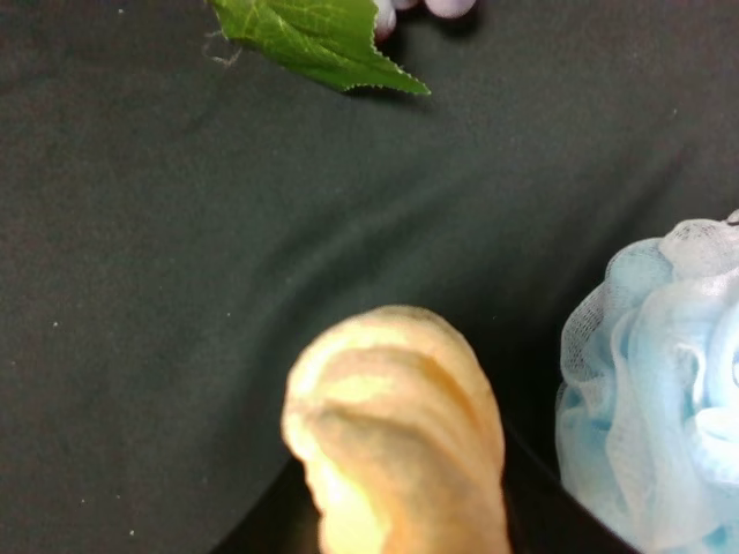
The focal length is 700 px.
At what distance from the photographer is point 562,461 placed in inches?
9.39

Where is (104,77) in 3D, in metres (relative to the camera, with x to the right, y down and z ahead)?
(-0.090, -0.067, 0.242)

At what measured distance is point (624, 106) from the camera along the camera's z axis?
0.29 meters

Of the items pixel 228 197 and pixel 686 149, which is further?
pixel 686 149

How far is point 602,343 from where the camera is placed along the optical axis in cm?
24.6

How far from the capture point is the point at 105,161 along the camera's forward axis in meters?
0.24

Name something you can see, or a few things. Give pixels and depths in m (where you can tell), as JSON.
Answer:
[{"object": "roll", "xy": [398, 439]}, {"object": "green leaf", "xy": [312, 35], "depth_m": 0.220}]

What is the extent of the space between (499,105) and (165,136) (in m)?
0.13

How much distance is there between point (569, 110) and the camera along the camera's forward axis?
0.28m

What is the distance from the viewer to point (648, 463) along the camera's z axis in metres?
0.21

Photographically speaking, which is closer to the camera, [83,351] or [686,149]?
[83,351]

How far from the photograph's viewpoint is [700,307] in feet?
0.71

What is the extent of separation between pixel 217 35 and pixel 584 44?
5.73 inches

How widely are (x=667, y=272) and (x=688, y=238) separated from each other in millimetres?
14

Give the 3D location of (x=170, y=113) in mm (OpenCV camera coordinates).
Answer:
(-69, -56, 247)

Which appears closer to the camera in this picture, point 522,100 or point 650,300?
point 650,300

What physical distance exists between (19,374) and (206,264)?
7.0cm

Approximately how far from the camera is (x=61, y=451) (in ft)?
0.78
